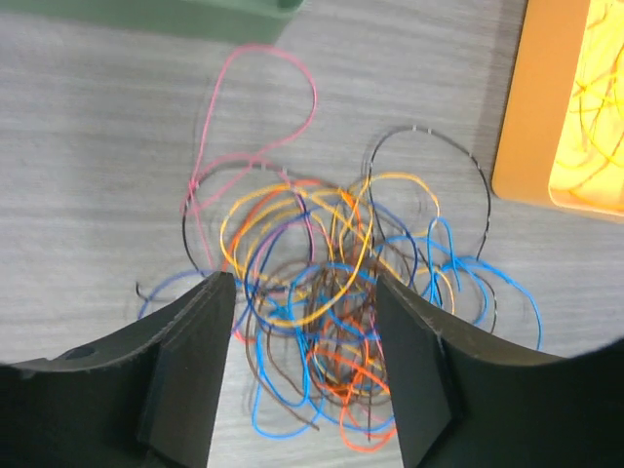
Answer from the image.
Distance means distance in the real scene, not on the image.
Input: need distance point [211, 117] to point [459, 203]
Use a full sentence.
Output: Measured point to point, point [211, 117] and point [459, 203] are 20.7 cm apart.
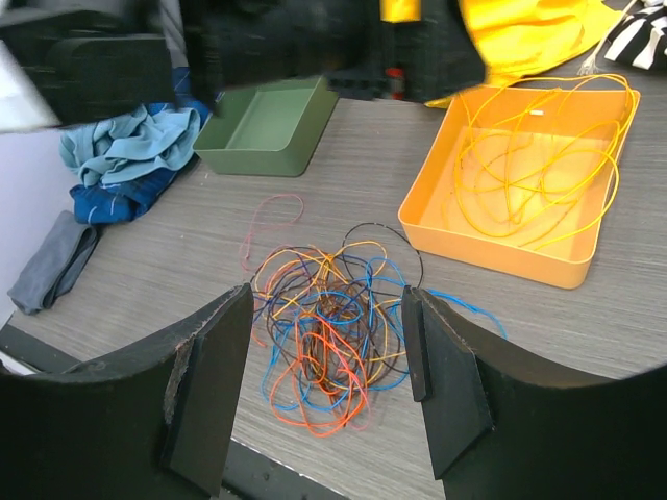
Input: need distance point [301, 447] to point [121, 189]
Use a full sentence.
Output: Measured point to point, point [301, 447] and point [121, 189] are 49.9 cm apart.
